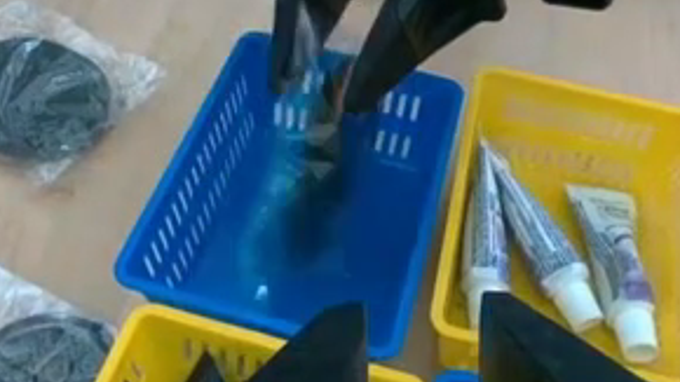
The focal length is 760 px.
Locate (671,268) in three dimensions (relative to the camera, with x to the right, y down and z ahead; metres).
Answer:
(0.152, 0.035, 0.345)

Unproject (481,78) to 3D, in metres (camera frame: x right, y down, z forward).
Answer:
(0.068, -0.054, 0.364)

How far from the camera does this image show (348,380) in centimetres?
7.9

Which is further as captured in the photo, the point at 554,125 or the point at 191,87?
the point at 191,87

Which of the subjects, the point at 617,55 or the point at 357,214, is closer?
the point at 357,214

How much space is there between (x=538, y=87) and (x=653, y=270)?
103mm

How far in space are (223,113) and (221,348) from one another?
0.124m

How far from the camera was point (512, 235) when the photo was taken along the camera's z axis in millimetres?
368

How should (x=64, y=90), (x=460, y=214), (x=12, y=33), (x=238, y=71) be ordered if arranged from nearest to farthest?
(x=460, y=214), (x=238, y=71), (x=64, y=90), (x=12, y=33)

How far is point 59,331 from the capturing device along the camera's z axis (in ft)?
1.060

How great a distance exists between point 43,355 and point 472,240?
191 millimetres

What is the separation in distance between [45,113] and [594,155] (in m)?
0.283

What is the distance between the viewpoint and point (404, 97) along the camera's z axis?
37.9 centimetres

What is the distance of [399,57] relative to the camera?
284mm

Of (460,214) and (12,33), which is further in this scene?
(12,33)

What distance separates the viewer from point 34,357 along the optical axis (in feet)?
1.030

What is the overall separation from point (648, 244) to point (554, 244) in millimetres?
55

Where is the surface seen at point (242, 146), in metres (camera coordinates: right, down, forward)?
(-0.049, -0.023, 0.385)

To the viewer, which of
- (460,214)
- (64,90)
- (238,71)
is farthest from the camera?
(64,90)

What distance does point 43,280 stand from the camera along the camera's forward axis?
34.8 cm

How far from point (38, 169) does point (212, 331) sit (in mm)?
163

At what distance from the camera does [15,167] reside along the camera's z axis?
38.5 cm

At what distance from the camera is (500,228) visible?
1.157 feet
